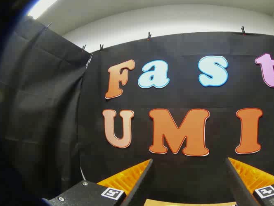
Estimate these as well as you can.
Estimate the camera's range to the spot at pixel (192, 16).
Roughly 126.6 cm
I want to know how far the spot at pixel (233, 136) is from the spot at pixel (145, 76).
Roughly 74.6 cm
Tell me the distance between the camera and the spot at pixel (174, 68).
Roughly 86.2 cm
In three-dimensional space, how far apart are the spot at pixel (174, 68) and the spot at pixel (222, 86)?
Roughly 35.1 cm
